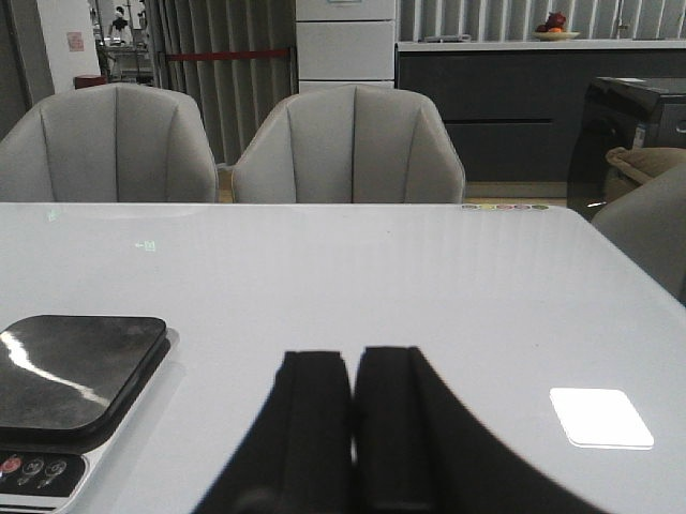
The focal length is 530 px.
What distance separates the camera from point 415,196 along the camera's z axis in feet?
3.647

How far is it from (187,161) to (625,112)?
1485 millimetres

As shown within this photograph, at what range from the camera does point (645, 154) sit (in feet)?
5.087

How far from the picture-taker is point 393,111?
114.4 centimetres

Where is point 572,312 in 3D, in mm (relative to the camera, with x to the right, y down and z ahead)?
(239, 69, 545)

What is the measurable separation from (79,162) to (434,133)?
30.85 inches

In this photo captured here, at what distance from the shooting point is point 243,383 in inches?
17.26

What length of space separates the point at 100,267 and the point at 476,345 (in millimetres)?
467

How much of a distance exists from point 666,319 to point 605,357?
0.362 feet

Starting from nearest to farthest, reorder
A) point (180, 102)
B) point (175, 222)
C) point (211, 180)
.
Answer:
point (175, 222) → point (211, 180) → point (180, 102)

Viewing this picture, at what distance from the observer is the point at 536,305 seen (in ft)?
1.831

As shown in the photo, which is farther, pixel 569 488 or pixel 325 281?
pixel 325 281

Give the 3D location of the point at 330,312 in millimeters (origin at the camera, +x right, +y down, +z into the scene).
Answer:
(-9, 71, 550)

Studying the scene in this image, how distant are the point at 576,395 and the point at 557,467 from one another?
0.085 meters

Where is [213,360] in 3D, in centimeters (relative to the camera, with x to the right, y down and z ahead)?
(-11.2, 10.3, 47.0)

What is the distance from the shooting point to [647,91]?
168.3 cm

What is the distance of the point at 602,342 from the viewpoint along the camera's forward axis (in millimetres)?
491

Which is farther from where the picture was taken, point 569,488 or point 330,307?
point 330,307

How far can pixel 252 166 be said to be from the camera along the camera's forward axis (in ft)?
3.655

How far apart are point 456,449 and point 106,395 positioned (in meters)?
0.344

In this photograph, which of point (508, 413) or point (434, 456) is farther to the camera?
point (508, 413)

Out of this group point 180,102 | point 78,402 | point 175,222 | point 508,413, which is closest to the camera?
point 78,402

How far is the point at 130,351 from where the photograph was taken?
1.361 ft
